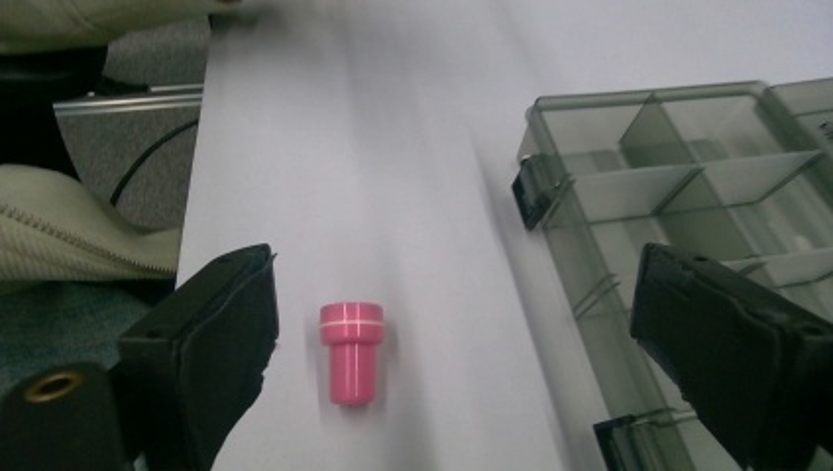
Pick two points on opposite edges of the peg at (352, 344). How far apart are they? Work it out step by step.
Physical size: about 3.8 cm
Endpoints: (352, 303), (352, 405)
Apparent size = 405 - 303 = 102 px
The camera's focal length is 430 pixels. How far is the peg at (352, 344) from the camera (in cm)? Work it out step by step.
Distance from the camera = focal length * physical size / apparent size = 430 * 3.8 / 102 = 16.0 cm
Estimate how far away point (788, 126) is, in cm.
21.0
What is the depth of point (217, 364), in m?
0.069
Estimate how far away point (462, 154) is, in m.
0.241
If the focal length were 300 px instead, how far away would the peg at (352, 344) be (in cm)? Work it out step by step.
Distance from the camera = focal length * physical size / apparent size = 300 * 3.8 / 102 = 11.2 cm
